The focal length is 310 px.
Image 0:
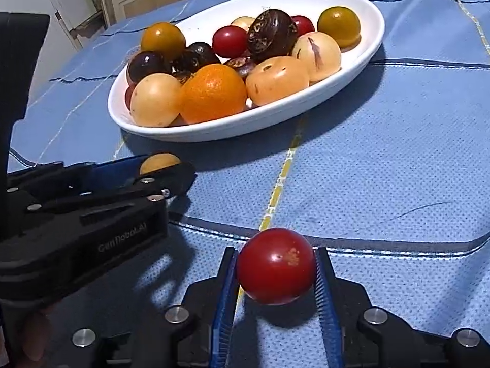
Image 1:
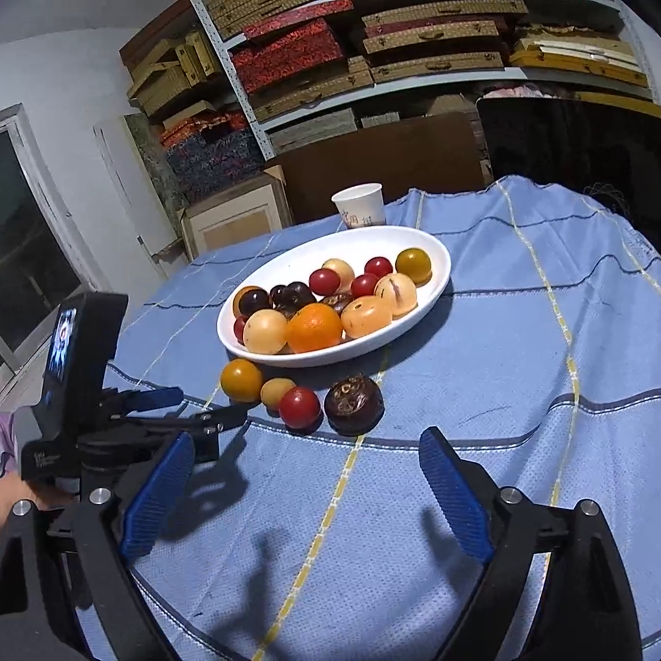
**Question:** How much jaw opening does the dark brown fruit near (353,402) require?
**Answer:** 3.9 cm

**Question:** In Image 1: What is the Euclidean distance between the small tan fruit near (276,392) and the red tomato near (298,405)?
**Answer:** 3.1 cm

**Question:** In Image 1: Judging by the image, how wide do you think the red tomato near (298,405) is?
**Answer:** 2.9 cm

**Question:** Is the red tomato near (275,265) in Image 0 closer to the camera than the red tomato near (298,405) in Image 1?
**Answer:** yes

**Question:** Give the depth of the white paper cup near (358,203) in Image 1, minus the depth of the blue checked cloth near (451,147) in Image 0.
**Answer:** 21.0 cm

